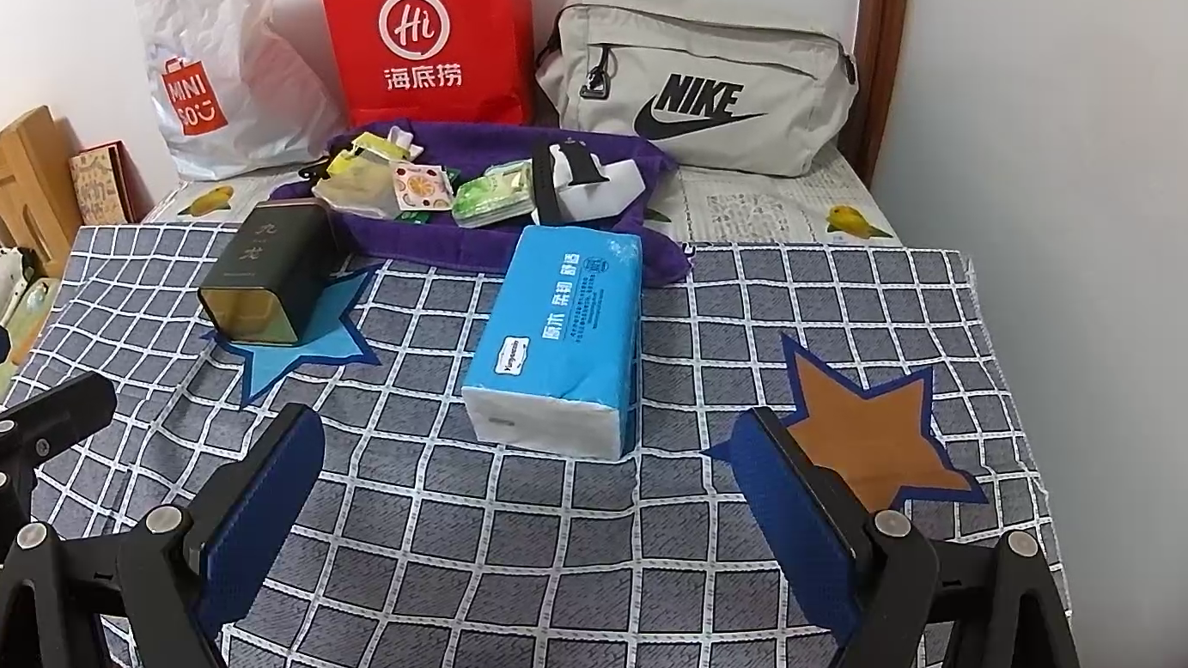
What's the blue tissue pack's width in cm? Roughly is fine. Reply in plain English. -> I'd estimate 9 centimeters.
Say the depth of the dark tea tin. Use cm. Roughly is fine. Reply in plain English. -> It's about 36 centimeters away.
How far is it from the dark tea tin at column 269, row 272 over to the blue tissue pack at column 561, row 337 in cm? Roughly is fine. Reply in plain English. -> It's about 22 centimeters.
